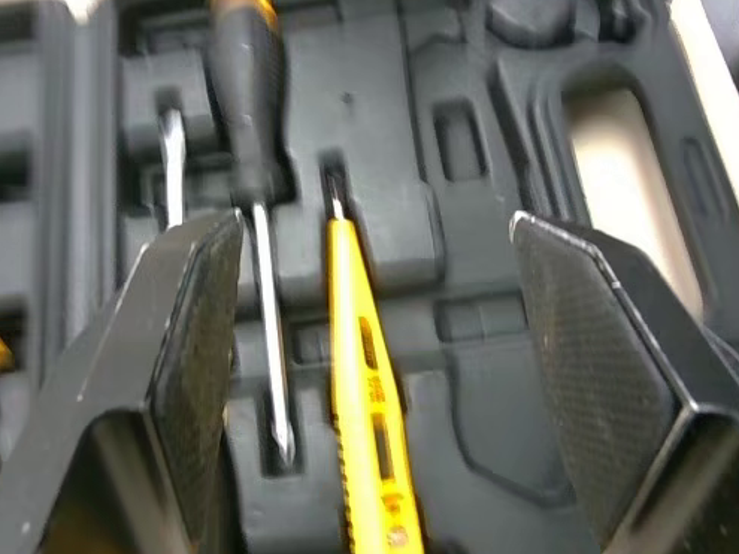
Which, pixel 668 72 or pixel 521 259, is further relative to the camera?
pixel 668 72

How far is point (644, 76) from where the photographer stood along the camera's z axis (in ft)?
0.58

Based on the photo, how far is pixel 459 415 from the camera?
0.15 metres

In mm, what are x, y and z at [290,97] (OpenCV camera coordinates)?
(-24, -54, 174)

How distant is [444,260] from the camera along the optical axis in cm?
16.4

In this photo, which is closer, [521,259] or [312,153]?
[521,259]

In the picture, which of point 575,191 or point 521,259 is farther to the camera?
point 575,191

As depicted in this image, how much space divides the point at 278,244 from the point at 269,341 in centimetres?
2.7

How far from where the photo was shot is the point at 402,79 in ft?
0.58

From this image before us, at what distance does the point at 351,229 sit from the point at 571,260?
9.2 cm

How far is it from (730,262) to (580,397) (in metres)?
0.10

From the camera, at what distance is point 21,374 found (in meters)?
0.16

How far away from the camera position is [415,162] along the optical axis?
0.562 feet

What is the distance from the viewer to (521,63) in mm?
174

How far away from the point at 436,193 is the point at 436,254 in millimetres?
19

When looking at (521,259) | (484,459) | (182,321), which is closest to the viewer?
(182,321)

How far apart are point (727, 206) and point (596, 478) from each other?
11.9 cm

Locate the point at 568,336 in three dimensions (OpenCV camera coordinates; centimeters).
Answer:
(2.8, 0.8, 8.4)

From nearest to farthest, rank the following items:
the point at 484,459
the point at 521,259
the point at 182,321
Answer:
1. the point at 182,321
2. the point at 521,259
3. the point at 484,459

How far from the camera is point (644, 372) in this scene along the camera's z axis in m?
0.07

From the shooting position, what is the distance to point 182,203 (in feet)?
0.55

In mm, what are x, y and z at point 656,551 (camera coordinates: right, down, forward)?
(33, 32, 70)

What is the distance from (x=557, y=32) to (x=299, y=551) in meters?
0.16
